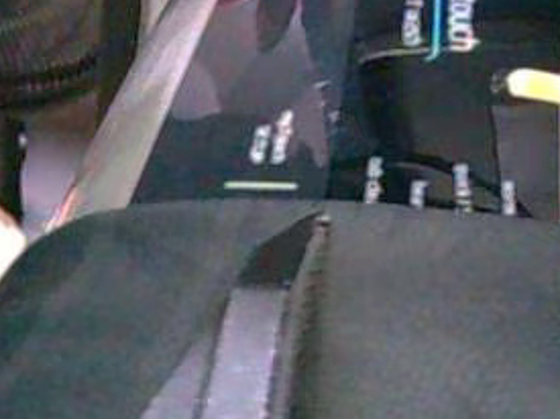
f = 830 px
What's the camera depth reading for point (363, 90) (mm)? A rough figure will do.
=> About 165 millimeters
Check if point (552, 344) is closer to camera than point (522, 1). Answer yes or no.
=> Yes
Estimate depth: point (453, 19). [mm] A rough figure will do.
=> About 177 millimeters
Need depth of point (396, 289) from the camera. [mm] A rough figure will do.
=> About 114 millimeters
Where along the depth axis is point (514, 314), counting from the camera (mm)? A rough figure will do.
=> About 108 millimeters
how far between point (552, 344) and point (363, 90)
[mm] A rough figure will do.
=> About 76 millimeters
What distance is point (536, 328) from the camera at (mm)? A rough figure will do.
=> About 106 millimeters
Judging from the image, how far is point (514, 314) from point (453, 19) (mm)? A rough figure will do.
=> About 90 millimeters
